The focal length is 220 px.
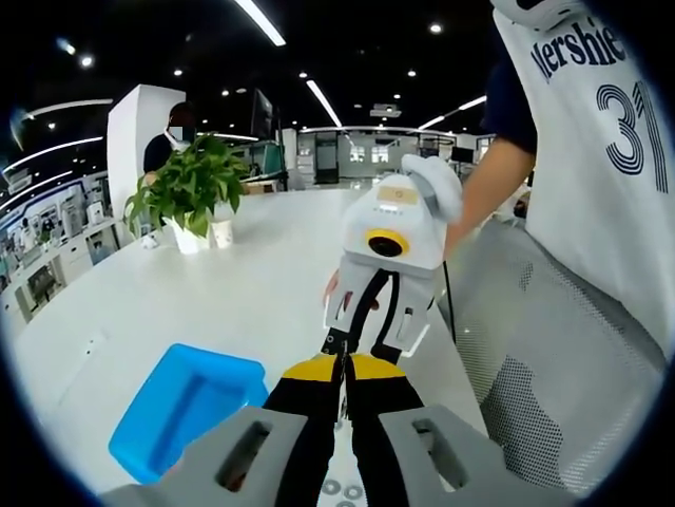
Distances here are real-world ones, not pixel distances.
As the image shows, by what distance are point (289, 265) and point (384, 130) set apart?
526.2 cm

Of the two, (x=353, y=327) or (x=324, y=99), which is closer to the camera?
(x=353, y=327)

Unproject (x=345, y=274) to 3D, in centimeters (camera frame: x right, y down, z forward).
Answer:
(0.3, 1.6, 18.8)

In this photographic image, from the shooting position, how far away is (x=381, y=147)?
4833 mm

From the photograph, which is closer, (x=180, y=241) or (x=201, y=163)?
(x=201, y=163)

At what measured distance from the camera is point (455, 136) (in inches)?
184.23

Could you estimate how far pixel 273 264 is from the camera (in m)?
0.49

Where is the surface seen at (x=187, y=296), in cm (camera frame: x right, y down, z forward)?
(-30.7, 8.2, 36.2)

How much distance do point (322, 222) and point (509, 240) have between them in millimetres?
644

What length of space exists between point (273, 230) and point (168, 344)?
541 millimetres

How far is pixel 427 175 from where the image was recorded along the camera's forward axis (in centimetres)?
13.8

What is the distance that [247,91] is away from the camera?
3.01 meters

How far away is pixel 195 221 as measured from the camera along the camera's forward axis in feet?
1.58

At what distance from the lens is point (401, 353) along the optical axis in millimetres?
152

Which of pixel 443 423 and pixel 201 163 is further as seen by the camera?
pixel 201 163

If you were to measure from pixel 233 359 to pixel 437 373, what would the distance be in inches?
8.69

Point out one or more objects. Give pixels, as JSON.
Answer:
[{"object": "chair", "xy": [527, 401]}]

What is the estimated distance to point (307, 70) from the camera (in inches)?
105.54
